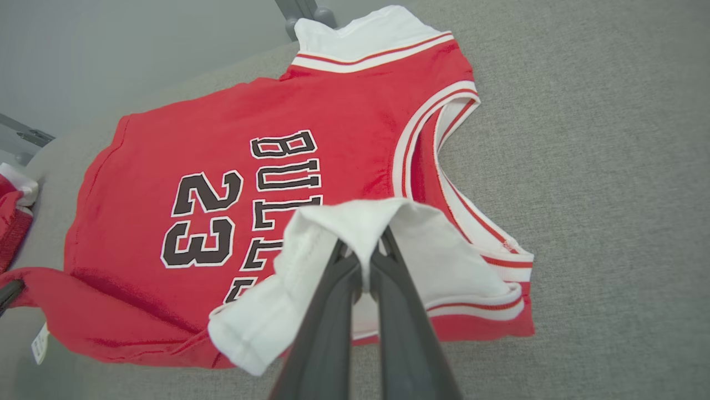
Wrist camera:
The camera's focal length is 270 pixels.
Prompt: I'd like the distance from the camera to point (x=510, y=316). Tell me briefly.
Response: The depth is 15.1 cm.

Prompt: Please report the distance between the lens and point (x=192, y=304). Tell me briefly.
Response: It's roughly 21.5 cm from the lens.

Prompt: How far does point (x=247, y=246) lie from the point of view of this shot? Tell me briefly.
Response: 21.8 cm, roughly.

Prompt: Where along the depth axis is point (x=584, y=52), counting from the camera? Tell me briefly.
Response: Somewhere near 21.3 cm.

